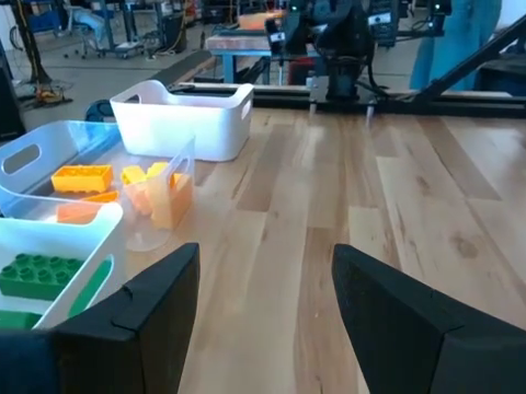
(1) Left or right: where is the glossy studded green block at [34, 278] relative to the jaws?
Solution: Left
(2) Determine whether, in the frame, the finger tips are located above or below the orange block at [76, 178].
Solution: Below
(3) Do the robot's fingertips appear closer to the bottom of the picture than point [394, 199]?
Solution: Yes
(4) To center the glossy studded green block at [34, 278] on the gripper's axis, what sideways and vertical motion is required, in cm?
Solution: 18.0 cm left, 10.4 cm down
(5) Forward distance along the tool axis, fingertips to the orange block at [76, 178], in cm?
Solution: 31.9 cm
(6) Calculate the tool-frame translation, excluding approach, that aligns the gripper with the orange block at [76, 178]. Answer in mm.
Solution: 212 mm left, 68 mm down
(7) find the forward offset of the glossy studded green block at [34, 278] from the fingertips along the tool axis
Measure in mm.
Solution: 153 mm
